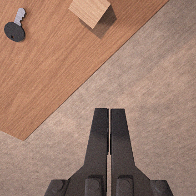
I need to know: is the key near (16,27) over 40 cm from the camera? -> No.
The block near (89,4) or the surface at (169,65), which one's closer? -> The block near (89,4).
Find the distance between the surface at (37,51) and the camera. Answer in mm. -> Roughly 232 mm.
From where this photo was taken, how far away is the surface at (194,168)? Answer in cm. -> Roughly 173.5 cm.
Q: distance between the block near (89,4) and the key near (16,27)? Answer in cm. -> Roughly 10.9 cm.
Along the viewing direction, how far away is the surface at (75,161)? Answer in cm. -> Roughly 168.0 cm.
